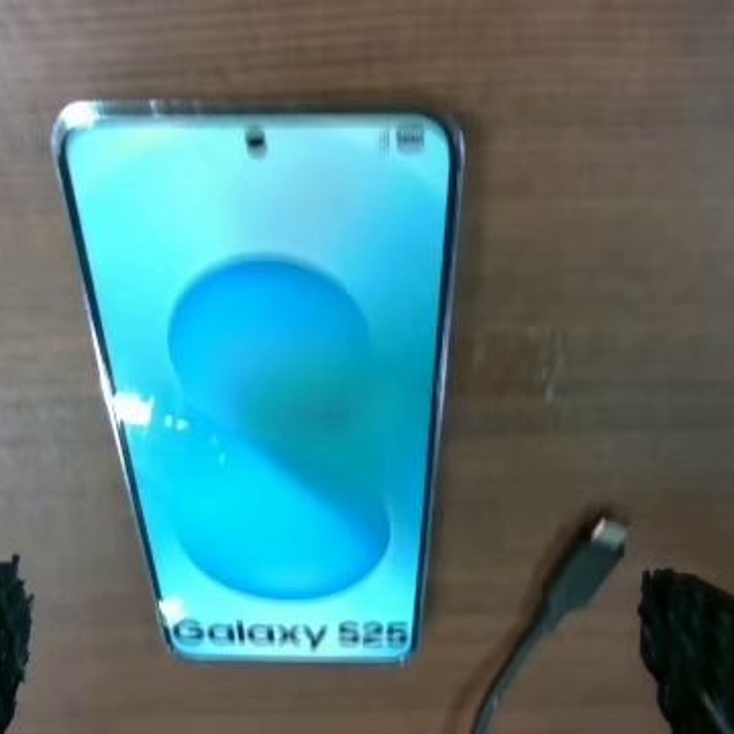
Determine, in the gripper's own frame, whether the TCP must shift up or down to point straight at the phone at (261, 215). up
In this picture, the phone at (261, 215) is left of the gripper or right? left
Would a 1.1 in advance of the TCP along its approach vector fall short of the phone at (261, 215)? yes
